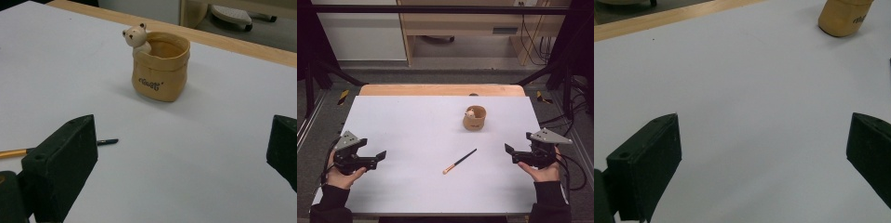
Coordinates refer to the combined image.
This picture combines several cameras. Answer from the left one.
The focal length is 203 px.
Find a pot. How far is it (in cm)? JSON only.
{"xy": [161, 72], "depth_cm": 26.0}
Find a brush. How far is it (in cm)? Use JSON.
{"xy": [9, 152], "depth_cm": 23.7}
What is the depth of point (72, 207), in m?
0.200
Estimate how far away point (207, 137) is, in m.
0.258
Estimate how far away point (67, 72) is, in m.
0.355
